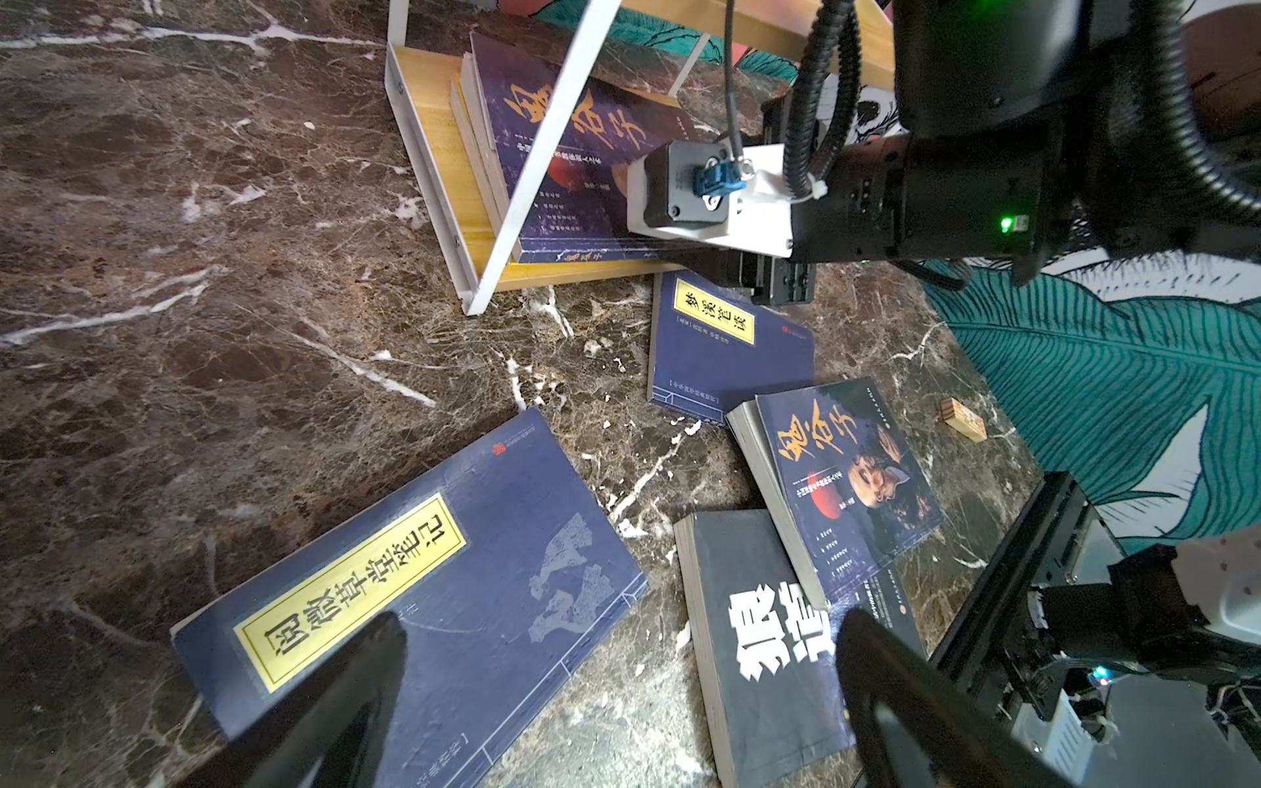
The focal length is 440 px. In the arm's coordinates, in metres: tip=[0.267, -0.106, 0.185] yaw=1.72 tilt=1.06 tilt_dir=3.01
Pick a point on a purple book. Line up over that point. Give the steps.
Purple book: pixel (624, 124)
Spot straight below the gripper: (472, 650)
Offset right in the picture: about 0.057 m
Offset up in the picture: about 0.347 m
Picture right, in the arm's axes = (cos(yaw), sin(yaw)) = (cos(1.72), sin(1.72)) = (-0.149, 0.989)
Picture up, in the arm's axes = (-sin(yaw), cos(yaw)) = (-0.989, -0.149)
Move = offset right * picture right + offset up * picture up = 0.057 * (-0.149, 0.989) + 0.347 * (-0.989, -0.149) = (-0.352, 0.005) m
Target = tip + move = (0.267, -0.106) + (-0.352, 0.005) = (-0.085, -0.101) m
Length of the move = sqrt((-0.352)^2 + 0.005^2) = 0.352 m
Lined up before the move (within 0.02 m)? 0.352 >= 0.02, so no
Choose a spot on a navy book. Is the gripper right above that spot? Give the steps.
Navy book: pixel (729, 351)
Spot straight below the gripper: (472, 650)
Offset right in the picture: about 0.197 m
Offset up in the picture: about 0.221 m
Picture right, in the arm's axes = (cos(yaw), sin(yaw)) = (cos(1.72), sin(1.72)) = (-0.149, 0.989)
Picture up, in the arm's axes = (-sin(yaw), cos(yaw)) = (-0.989, -0.149)
Move = offset right * picture right + offset up * picture up = 0.197 * (-0.149, 0.989) + 0.221 * (-0.989, -0.149) = (-0.248, 0.162) m
Target = tip + move = (0.267, -0.106) + (-0.248, 0.162) = (0.019, 0.056) m
Length of the move = sqrt((-0.248)^2 + 0.162^2) = 0.296 m
Lined up (within 0.02 m)? 0.296 >= 0.02, so no
